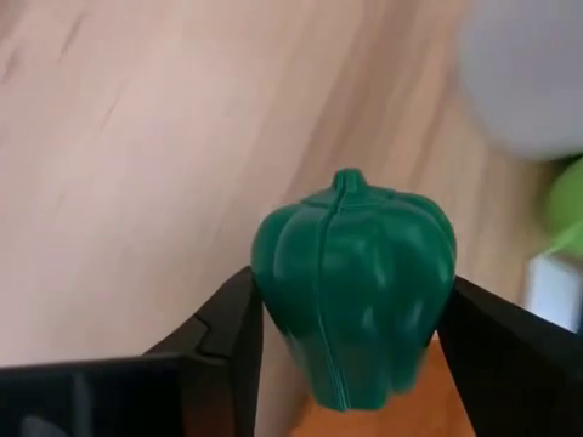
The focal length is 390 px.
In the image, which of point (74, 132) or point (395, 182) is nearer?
point (74, 132)

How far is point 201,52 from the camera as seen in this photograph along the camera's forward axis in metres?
0.159

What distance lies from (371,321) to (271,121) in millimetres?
105

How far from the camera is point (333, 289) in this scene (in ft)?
0.265

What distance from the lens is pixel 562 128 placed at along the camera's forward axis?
0.513ft

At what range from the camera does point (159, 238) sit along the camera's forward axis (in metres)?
0.145

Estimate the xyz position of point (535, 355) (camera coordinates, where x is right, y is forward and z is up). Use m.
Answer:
(0.042, 0.065, -0.024)

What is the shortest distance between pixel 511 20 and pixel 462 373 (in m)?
0.141

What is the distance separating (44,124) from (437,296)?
0.457 ft

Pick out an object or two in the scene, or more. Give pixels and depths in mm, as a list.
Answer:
- sharp dark green pepper (352, 285): 80 mm

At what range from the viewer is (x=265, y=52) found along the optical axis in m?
0.167

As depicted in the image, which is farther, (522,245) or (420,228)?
(522,245)

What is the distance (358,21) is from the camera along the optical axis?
18.2 cm

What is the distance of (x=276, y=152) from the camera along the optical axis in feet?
0.530

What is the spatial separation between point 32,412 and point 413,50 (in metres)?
0.198

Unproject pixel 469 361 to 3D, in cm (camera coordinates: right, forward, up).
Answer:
(4.1, 8.7, -3.3)

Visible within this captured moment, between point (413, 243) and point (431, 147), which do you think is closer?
point (413, 243)

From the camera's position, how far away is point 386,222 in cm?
8.3
